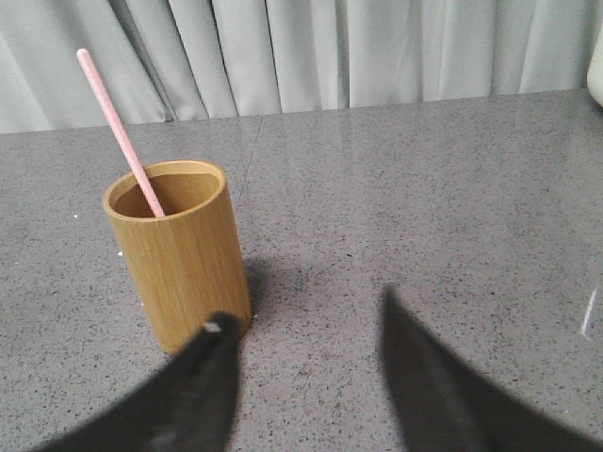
If a scanner moves across this frame right to left, which of the cup at 183,256 or the salmon-pink chopstick at 85,58 gets scanned earlier?
The cup.
To narrow the gap between the cup at 183,256 and the salmon-pink chopstick at 85,58 by nudging only the salmon-pink chopstick at 85,58, which side of the salmon-pink chopstick at 85,58 do you touch, right or left, in the camera's view?
Left.
